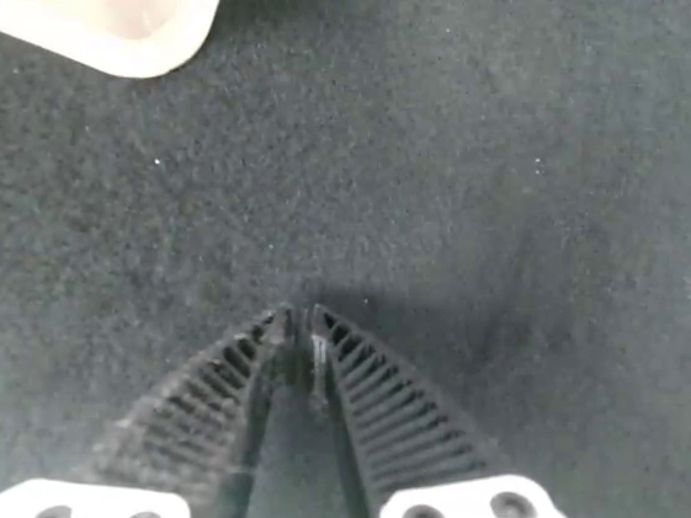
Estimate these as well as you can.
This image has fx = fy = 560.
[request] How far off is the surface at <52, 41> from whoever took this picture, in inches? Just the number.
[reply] 4.9
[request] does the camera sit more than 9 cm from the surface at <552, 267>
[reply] yes
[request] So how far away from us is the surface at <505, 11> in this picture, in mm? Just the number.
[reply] 150
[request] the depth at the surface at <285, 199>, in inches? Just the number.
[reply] 5.3
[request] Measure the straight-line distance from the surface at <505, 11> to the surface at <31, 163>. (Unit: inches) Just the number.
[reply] 4.9
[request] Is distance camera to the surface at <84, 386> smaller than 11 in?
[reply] yes
